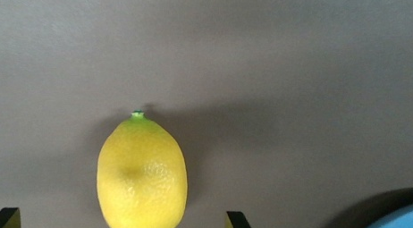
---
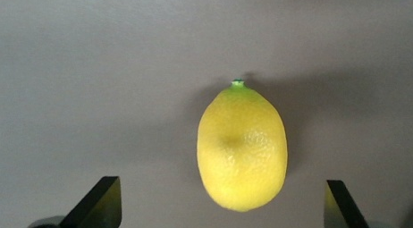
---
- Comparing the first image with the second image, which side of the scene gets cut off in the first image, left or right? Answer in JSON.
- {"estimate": "left"}
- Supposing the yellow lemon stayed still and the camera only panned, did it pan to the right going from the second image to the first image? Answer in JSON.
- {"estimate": "yes"}
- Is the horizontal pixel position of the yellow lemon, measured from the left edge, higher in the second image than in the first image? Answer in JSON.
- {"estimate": "yes"}
